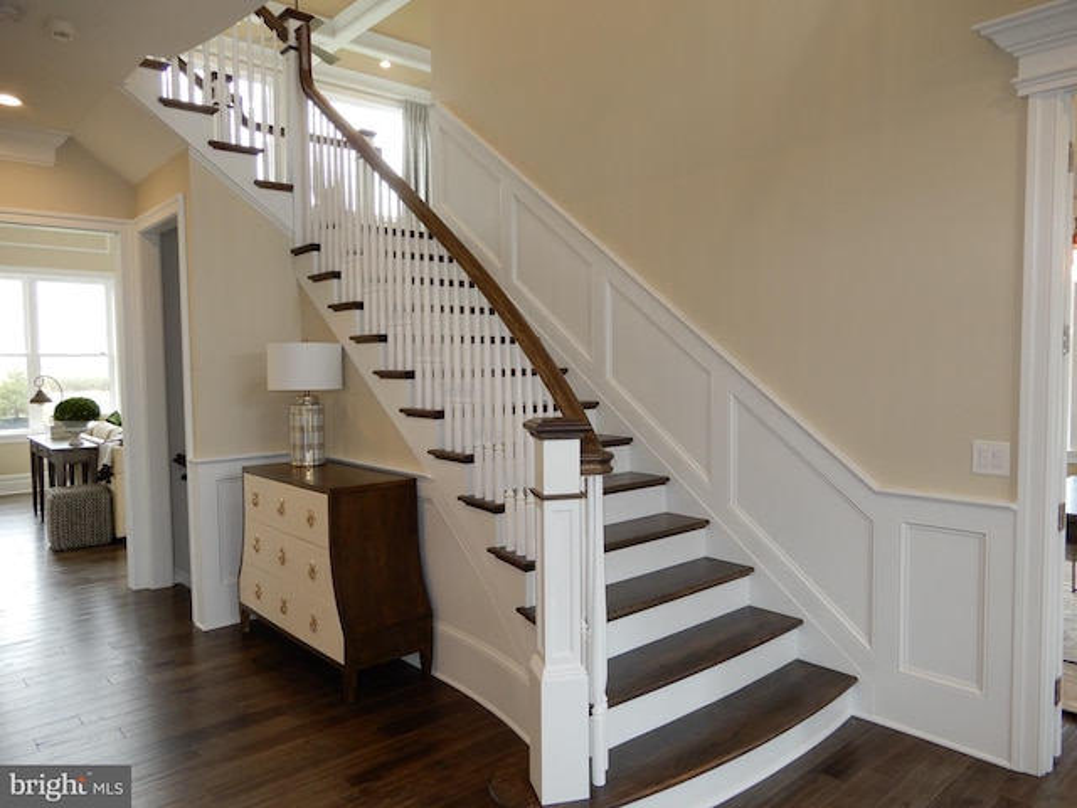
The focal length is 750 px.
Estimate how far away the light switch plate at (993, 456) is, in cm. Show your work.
Edge pixels: (971, 458), (1010, 458)
Physical size ≈ 14.1 cm
Size in the image = 1010 − 971 = 39 px
Distance from the camera = focal length × physical size ÷ size in the image = 750 × 14.1 ÷ 39 = 271.2 cm
